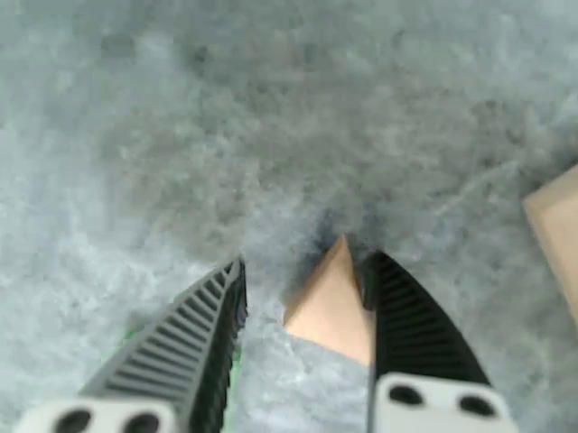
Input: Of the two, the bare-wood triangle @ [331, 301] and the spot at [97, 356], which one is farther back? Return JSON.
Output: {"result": "spot at [97, 356]"}
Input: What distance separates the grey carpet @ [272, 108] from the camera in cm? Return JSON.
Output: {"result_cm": 10.4}
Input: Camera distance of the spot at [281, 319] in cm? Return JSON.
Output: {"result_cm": 13.4}
